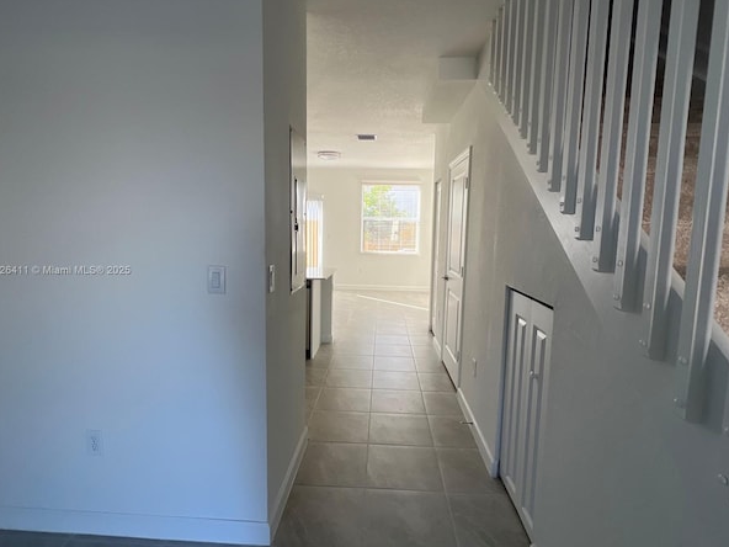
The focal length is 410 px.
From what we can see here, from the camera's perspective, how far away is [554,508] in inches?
61.0

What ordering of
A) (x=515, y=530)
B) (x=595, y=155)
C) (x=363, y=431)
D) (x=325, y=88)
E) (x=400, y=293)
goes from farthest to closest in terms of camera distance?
1. (x=400, y=293)
2. (x=325, y=88)
3. (x=363, y=431)
4. (x=515, y=530)
5. (x=595, y=155)

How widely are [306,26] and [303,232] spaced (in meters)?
1.17

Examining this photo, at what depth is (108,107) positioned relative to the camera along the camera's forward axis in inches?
65.8

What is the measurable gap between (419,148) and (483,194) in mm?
4045

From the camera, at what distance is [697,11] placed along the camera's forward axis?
0.85m

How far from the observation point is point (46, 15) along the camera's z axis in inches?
64.9

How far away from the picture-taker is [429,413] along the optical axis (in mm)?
3160

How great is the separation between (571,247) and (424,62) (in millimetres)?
2226

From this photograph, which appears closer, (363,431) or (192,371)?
(192,371)

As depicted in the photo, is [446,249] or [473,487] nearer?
[473,487]

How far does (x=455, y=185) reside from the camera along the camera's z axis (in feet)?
12.8

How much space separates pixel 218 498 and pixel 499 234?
1.92 meters

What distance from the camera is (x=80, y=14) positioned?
1633 millimetres

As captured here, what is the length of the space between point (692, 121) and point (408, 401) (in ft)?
8.42

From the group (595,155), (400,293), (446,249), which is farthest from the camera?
(400,293)

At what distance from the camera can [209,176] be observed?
1667 mm

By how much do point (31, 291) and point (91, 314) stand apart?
0.93ft

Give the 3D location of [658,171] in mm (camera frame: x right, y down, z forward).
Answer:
(670, -232, 939)

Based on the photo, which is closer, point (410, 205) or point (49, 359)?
point (49, 359)

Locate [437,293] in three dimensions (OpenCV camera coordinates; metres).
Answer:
(0.88, 0.24, 4.94)

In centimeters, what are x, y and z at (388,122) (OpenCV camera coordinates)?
(29, -179, 490)

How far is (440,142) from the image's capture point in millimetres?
4743
